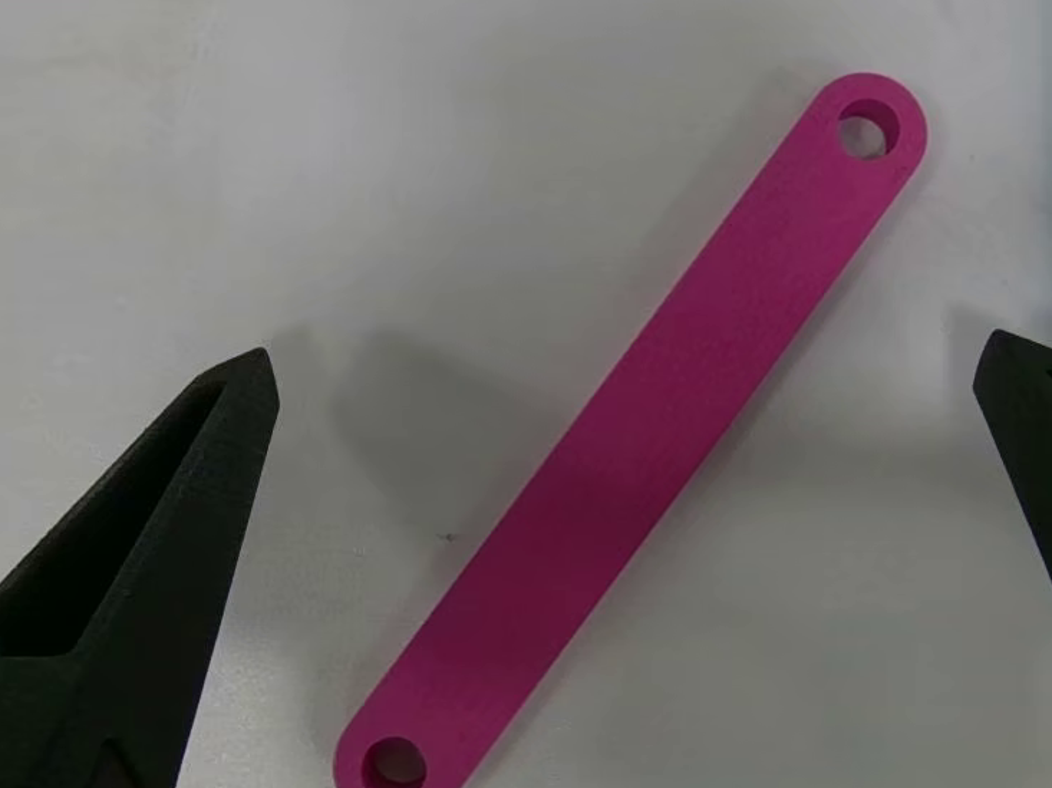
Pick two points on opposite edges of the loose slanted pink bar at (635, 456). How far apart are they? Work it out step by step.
Actual size ≈ 1.8 cm
Endpoints: (579, 414), (682, 491)
Size in pixels = √((682 - 579)² + (491 - 414)²) = 129 px
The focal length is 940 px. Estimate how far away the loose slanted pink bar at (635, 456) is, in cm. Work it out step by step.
Distance = focal length · actual size / size in pixels = 940 · 1.8 / 129 = 13.1 cm
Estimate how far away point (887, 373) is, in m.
0.138
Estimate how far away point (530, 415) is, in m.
0.138
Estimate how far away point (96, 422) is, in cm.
13.9
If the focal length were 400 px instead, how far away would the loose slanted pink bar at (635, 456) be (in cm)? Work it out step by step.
Distance = focal length · actual size / size in pixels = 400 · 1.8 / 129 = 5.6 cm
